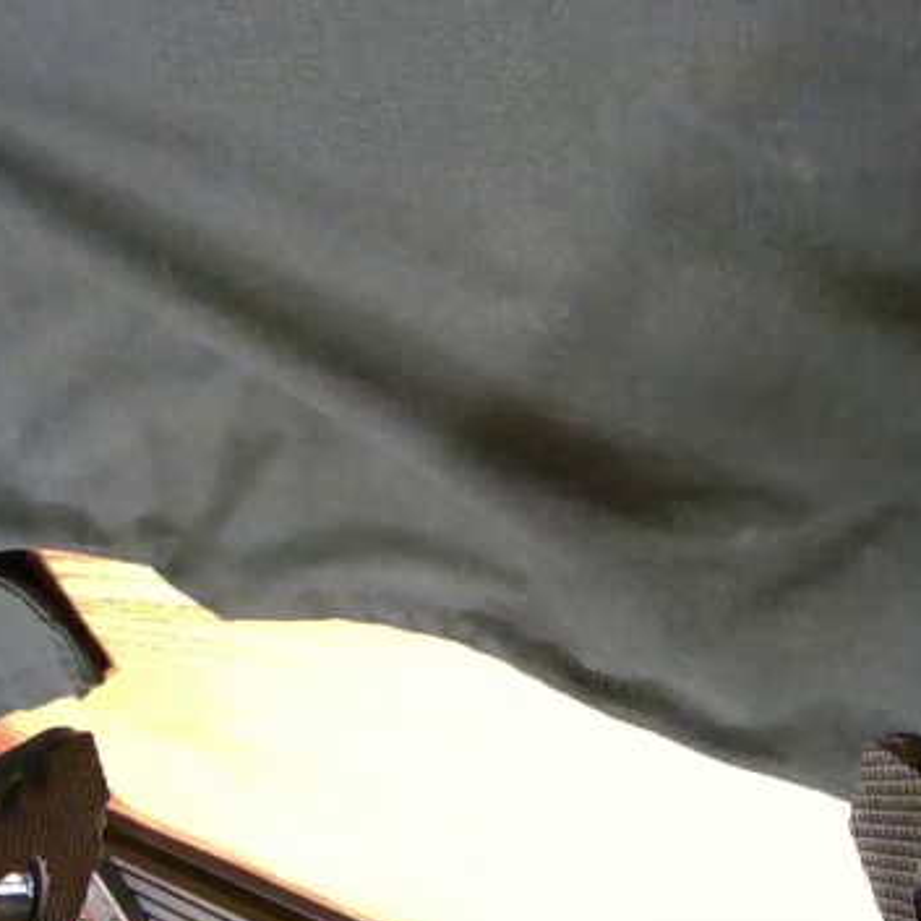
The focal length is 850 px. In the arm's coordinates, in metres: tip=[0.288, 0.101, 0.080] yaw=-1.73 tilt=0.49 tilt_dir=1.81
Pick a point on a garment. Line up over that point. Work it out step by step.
Garment: pixel (697, 350)
Spot straight below the gripper: (689, 408)
Gap right in the picture ~ -0.001 m
Gap up in the picture ~ 0.012 m
Picture right, in the arm's axes = (cos(yaw), sin(yaw)) = (cos(-1.73), sin(-1.73)) = (-0.159, -0.987)
Picture up, in the arm's axes = (-sin(yaw), cos(yaw)) = (0.987, -0.159)
Move = gap right * picture right + gap up * picture up = -0.001 * (-0.159, -0.987) + 0.012 * (0.987, -0.159) = (0.012, -0.001) m
New position = tip + move = (0.288, 0.101) + (0.012, -0.001) = (0.300, 0.100) m
Distance to move = sqrt(0.012**2 + (-0.001)**2) = 0.012 m
Lined up already (within 0.02 m)? 0.012 < 0.02, so yes
